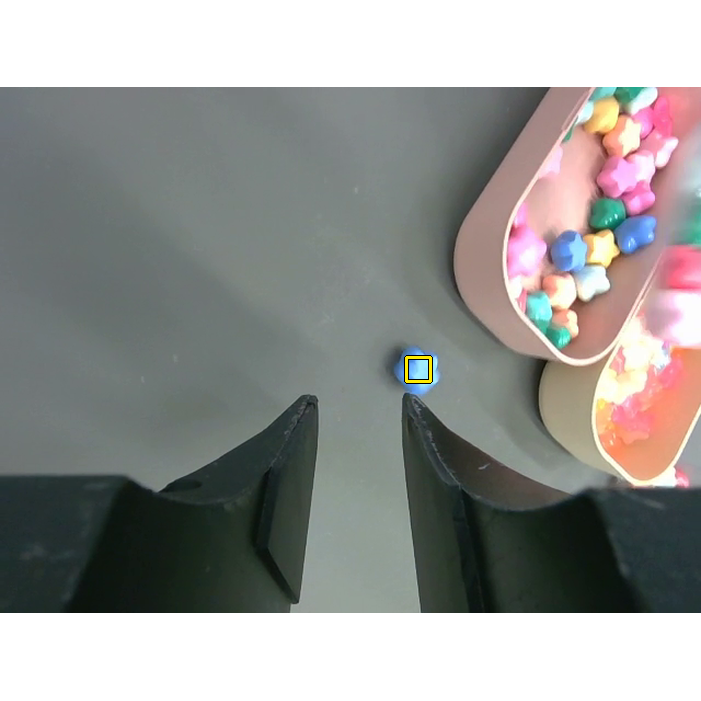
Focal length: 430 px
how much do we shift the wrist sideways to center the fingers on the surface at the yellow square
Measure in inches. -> right: 1.1
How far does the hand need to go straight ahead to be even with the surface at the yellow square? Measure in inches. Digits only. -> 1.9
